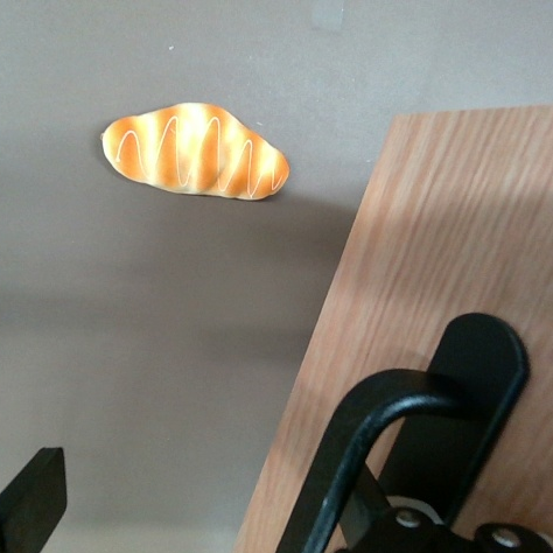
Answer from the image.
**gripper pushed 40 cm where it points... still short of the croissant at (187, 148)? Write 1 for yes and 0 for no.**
0

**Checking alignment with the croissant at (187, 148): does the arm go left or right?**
Left

